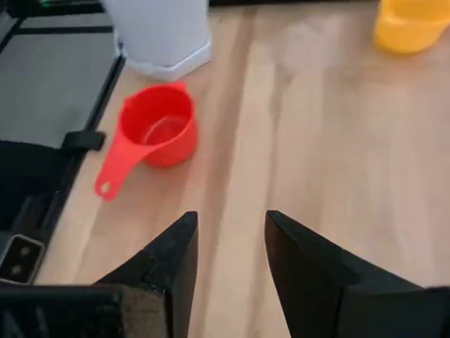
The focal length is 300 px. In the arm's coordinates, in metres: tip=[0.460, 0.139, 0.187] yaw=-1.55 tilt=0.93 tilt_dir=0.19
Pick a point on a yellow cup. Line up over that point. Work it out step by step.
Yellow cup: pixel (410, 23)
Where the gripper would land: (262, 301)
Gap right in the picture ≈ 0.190 m
Gap up in the picture ≈ 0.264 m
Picture right, in the arm's axes = (cos(yaw), sin(yaw)) = (cos(-1.55), sin(-1.55)) = (0.021, -1.000)
Picture up, in the arm's axes = (-sin(yaw), cos(yaw)) = (1.000, 0.021)
Move = gap right × picture right + gap up × picture up = 0.190 × (0.021, -1.000) + 0.264 × (1.000, 0.021) = (0.268, -0.184) m
New position = tip + move = (0.460, 0.139) + (0.268, -0.184) = (0.728, -0.045) m
Distance to move = √(0.268² + (-0.184)²) = 0.325 m
Lined up already (within 0.02 m)? 0.325 ≥ 0.02, so no
